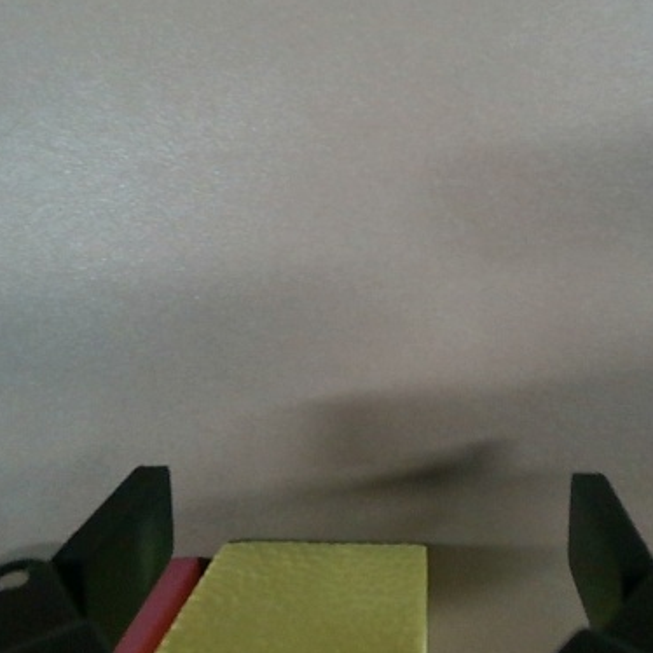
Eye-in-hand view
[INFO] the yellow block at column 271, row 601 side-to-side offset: 2.5cm to the left
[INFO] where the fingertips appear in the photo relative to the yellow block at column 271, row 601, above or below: above
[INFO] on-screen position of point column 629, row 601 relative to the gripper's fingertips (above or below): below
